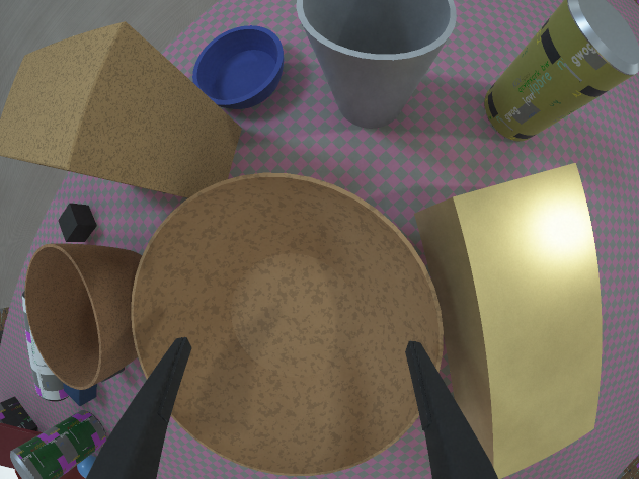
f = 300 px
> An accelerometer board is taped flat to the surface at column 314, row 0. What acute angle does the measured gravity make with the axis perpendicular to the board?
around 84°
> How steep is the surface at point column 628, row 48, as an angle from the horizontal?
around 0°
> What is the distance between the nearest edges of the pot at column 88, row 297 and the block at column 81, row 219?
around 0.033 m
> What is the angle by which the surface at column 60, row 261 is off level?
around 87°
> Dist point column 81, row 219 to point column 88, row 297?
around 0.078 m
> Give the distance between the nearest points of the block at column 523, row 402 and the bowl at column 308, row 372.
around 0.014 m
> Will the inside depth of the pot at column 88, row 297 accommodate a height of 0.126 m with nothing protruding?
no
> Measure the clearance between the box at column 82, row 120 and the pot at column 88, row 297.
around 0.052 m
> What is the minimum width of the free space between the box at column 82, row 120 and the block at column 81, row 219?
around 0.060 m
